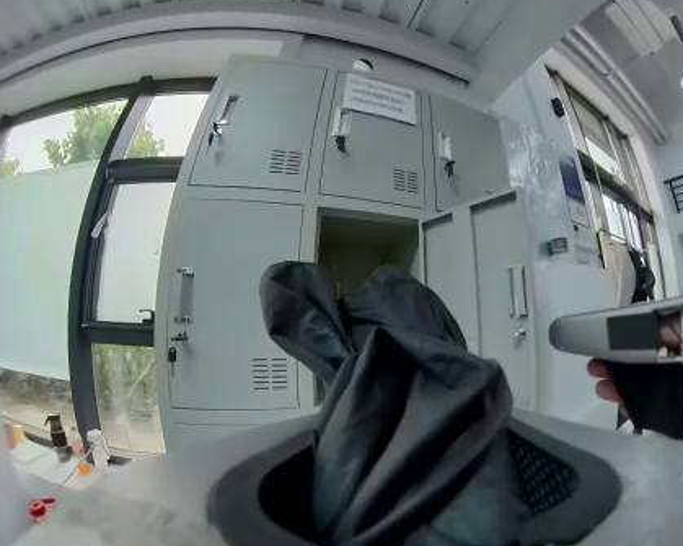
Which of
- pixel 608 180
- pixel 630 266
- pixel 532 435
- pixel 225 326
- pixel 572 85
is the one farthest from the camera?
pixel 572 85

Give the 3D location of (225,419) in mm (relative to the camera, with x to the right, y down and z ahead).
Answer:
(-233, 272, 430)

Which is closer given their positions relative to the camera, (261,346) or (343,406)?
(343,406)

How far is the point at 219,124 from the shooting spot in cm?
53.7

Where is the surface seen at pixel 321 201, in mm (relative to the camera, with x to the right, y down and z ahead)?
(-45, -155, 537)

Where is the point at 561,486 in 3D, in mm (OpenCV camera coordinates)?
(59, 64, 38)

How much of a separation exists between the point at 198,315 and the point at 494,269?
0.566m

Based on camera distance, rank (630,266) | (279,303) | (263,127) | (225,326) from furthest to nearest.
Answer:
(630,266) → (263,127) → (225,326) → (279,303)

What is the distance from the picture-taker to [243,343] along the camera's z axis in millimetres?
464

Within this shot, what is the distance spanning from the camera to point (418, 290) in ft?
0.395

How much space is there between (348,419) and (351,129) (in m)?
0.650

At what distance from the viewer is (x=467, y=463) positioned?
0.061m

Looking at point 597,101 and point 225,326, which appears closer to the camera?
point 225,326

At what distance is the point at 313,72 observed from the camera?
0.601 metres

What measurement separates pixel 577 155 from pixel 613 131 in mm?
3198

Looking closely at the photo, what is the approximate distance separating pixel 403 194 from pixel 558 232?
2.109 feet

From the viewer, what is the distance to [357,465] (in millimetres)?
68

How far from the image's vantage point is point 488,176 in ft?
2.041

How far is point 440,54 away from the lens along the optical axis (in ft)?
3.730

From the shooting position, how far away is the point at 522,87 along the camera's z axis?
139.1cm

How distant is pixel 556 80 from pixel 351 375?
4477 millimetres

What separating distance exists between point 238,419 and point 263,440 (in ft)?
1.480
